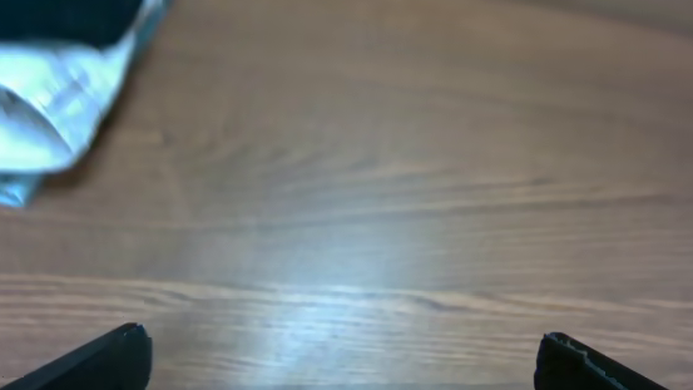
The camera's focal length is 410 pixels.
From the fingertips, the distance to the black garment seen at 3,8 comes to 294 mm.
